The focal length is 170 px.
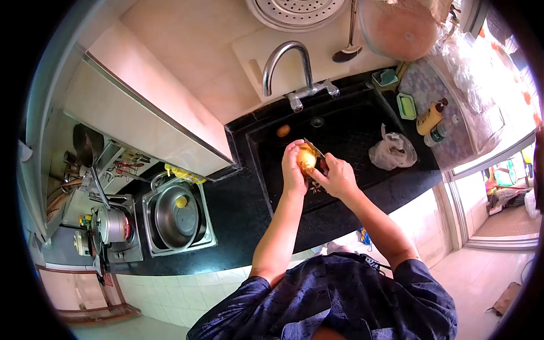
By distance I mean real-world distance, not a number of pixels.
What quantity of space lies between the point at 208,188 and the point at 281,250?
1.593 ft

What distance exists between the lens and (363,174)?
687 millimetres

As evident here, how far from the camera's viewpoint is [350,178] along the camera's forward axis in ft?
1.354

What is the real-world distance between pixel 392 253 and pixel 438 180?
50.1 cm

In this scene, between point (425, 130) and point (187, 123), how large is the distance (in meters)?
0.864

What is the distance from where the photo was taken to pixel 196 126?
1.445 feet

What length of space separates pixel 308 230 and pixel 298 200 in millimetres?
249

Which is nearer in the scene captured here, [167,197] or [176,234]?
[176,234]

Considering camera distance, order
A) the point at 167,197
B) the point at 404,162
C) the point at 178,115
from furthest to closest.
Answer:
the point at 167,197, the point at 404,162, the point at 178,115

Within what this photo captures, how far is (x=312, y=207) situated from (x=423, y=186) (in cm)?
49.2

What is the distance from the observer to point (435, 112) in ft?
1.452

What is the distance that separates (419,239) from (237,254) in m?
1.452

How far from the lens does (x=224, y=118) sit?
0.670 metres

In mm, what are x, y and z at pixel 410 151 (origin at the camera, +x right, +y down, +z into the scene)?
(520, -74, 565)

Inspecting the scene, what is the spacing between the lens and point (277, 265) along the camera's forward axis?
37.7 centimetres

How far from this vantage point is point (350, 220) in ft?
1.887

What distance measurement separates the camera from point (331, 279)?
32.0 cm

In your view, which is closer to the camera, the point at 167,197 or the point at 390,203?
the point at 390,203

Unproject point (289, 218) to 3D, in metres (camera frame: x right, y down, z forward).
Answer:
(0.017, 0.117, 0.407)

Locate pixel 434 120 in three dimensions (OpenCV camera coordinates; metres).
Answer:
(0.596, -0.194, 0.463)

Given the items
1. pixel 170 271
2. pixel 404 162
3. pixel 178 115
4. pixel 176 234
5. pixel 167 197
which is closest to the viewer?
pixel 178 115

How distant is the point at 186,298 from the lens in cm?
124.2

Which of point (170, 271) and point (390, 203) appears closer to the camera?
point (390, 203)
